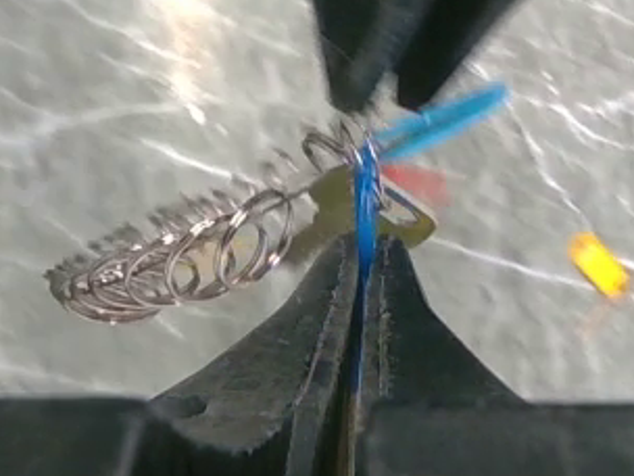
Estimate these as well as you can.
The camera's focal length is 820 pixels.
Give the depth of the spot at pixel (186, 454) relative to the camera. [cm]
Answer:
Somewhere near 4.4 cm.
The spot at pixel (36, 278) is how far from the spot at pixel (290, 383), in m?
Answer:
Approximately 0.375 m.
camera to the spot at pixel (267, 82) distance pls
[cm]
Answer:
I'd estimate 46.5 cm.
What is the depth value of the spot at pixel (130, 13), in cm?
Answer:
I'd estimate 44.2 cm.
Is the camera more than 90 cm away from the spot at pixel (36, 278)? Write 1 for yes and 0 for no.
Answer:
0
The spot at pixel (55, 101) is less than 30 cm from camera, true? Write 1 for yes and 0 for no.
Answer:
0
